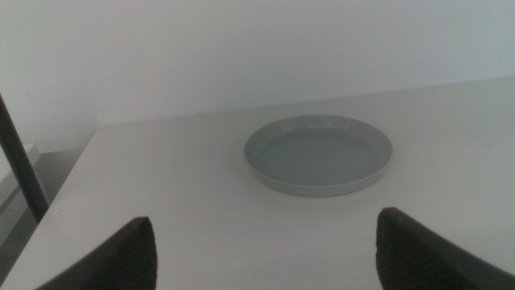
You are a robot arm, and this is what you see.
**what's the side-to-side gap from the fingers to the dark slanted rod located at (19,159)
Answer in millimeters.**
left by 262

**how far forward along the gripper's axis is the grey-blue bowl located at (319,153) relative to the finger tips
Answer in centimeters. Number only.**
35.5

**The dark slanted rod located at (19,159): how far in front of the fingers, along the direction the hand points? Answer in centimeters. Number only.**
26.6

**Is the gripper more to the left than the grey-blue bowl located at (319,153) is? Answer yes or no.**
Yes

